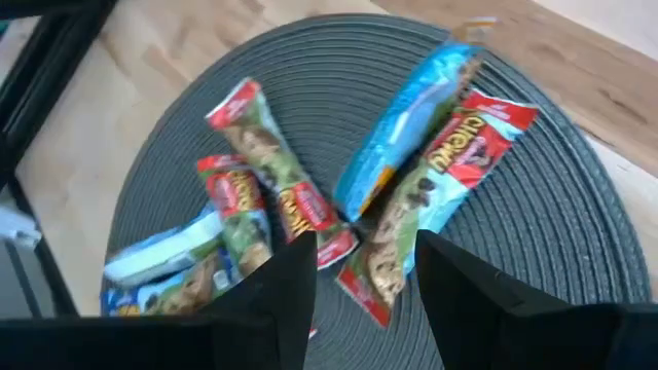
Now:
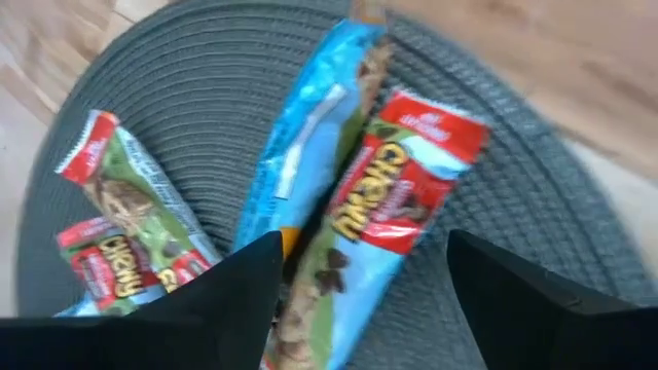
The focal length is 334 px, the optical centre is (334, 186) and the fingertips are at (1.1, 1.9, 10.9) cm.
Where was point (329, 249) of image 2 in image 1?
[421, 179]
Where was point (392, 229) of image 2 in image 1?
[465, 170]
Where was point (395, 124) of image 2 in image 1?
[473, 109]
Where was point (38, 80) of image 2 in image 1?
[180, 58]
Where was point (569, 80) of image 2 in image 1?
[588, 97]
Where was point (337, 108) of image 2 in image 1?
[438, 92]
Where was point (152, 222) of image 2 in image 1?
[278, 157]
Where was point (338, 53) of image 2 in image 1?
[448, 57]
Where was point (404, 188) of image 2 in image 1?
[479, 141]
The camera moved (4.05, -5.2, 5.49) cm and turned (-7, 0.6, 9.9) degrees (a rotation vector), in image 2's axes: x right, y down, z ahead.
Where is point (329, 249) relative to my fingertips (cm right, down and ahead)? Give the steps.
Match in image 1: (421, 179)
Lens distortion: small
With the camera's turn undone = (421, 179) rotated by (7, -0.6, -9.9) degrees = (412, 123)
Shift in y = 123 - 249 = -126 px
Pixels from centre = 123 - 186 = -63 px
Depth = (focal length × move down - pixels from centre × move ahead) / shift = (334 × (-5.2) - (-63) × 5.49) / (-126) = (-1736.8 - (-345.87)) / (-126) = -1390.93 / (-126) = 11.0 cm
Right of the camera = (x - centre x) × depth / focal length = (329 - 334) × 11.0 / 334 = -0.2 cm
Down from the camera = (y - centre y) × depth / focal length = (249 - 186) × 11.0 / 334 = 2.1 cm
From the fingertips = (right, down, depth) - fingertips = (-0.2, 2.1, 11.0) - (1.1, 1.9, 10.9) = (-1.3, 0.2, 0.1) cm
Between the fingers? yes
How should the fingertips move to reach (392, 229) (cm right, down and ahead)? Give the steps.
Match in image 1: (465, 170)
Lens distortion: small
With the camera's turn undone = (465, 170) rotated by (7, -0.6, -9.9) degrees = (455, 107)
Shift in y = 107 - 229 = -122 px
Pixels from centre = 107 - 186 = -79 px
Depth = (focal length × move down - pixels from centre × move ahead) / shift = (334 × (-5.2) - (-79) × 5.49) / (-122) = (-1736.8 - (-433.71)) / (-122) = -1303.09 / (-122) = 10.7 cm
Right of the camera = (x - centre x) × depth / focal length = (392 - 334) × 10.7 / 334 = 1.9 cm
Down from the camera = (y - centre y) × depth / focal length = (229 - 186) × 10.7 / 334 = 1.4 cm
From the fingertips = (right, down, depth) - fingertips = (1.9, 1.4, 10.7) - (1.1, 1.9, 10.9) = (0.8, -0.5, -0.2) cm
Between the fingers? yes
